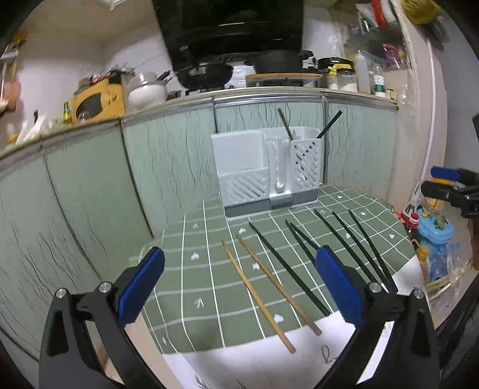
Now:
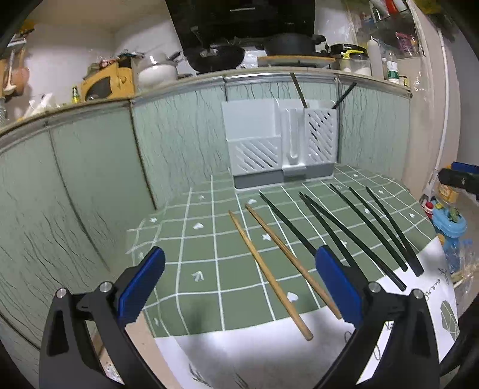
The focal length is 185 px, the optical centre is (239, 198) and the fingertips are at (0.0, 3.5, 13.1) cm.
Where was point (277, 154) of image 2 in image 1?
[265, 185]
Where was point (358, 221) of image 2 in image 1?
[338, 247]
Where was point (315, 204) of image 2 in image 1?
[299, 232]
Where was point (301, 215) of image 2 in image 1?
[287, 244]
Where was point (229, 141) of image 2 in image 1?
[220, 174]
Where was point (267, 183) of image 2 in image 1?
[256, 211]
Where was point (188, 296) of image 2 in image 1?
[192, 321]
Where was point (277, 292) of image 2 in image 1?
[266, 315]
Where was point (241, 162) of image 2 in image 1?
[231, 194]
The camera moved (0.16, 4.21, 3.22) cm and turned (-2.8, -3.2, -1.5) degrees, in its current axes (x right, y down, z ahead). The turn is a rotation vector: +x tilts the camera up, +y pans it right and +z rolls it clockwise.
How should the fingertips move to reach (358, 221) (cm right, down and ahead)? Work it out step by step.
Match in image 1: (338, 247)
Lens distortion: too large to triangulate
Estimated depth ≈ 25.3 cm
Right of the camera ≈ 19.2 cm
Down from the camera ≈ 3.8 cm
From the fingertips = (right, down, depth) - fingertips = (19.2, 3.8, 25.3) - (0.0, 3.5, 13.1) = (19.2, 0.3, 12.2) cm
Is that point where the fingertips would close? no
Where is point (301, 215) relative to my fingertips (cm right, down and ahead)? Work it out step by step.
Match in image 1: (287, 244)
Lens distortion: small
With the camera's turn undone = (287, 244) rotated by (2.8, 3.2, 1.5) degrees = (296, 237)
Shift in y = 237 - 215 = 22 px
Pixels from centre = 237 - 198 = 39 px
Depth = (focal length * move down - pixels from centre * move ahead) / shift = (185 * 4.21 - 39 * 3.22) / 22 = (778.85 - 125.58) / 22 = 653.27 / 22 = 29.7 cm
Right of the camera ≈ 10.4 cm
Down from the camera ≈ 3.0 cm
From the fingertips = (right, down, depth) - fingertips = (10.4, 3.0, 29.7) - (0.0, 3.5, 13.1) = (10.4, -0.5, 16.6) cm
Is that point where the fingertips would close? no
